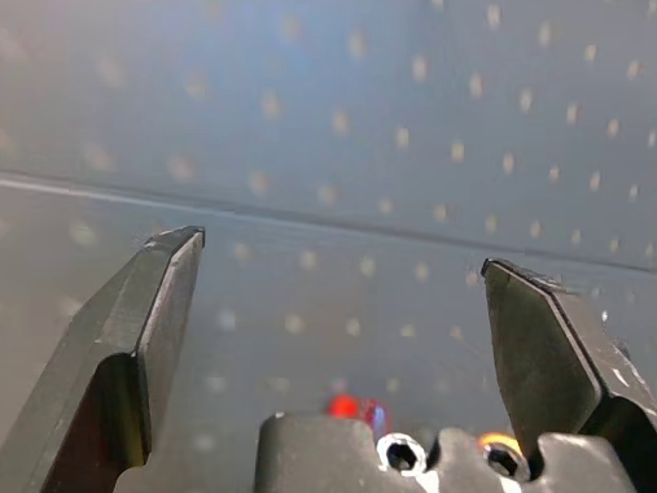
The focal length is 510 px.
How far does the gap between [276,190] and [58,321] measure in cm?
8.4

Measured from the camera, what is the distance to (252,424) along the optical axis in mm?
194

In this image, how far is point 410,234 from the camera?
201 mm

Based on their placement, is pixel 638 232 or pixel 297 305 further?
pixel 638 232

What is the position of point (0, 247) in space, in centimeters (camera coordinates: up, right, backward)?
(0.0, -10.0, -15.2)

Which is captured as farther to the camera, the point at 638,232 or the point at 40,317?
the point at 638,232

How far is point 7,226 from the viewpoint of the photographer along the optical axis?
0.15 meters

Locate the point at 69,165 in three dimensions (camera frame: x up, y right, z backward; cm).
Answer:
(2.5, -8.0, -15.3)

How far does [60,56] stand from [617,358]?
16.0cm

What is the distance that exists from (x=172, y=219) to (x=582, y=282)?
0.18 m

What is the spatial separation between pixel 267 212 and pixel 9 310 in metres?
0.09

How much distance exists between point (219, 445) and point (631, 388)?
0.497ft

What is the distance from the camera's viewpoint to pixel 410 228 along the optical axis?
7.95 inches

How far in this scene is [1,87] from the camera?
0.14 metres

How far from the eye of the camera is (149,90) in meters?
0.16

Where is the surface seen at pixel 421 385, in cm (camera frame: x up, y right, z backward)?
(-5.9, 3.9, -21.8)

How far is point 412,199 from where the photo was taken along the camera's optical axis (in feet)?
0.67

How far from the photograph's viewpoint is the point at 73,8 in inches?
5.77

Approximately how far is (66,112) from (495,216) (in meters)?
0.16

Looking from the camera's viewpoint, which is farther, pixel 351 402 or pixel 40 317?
pixel 351 402

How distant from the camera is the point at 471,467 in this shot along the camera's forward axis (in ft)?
0.20
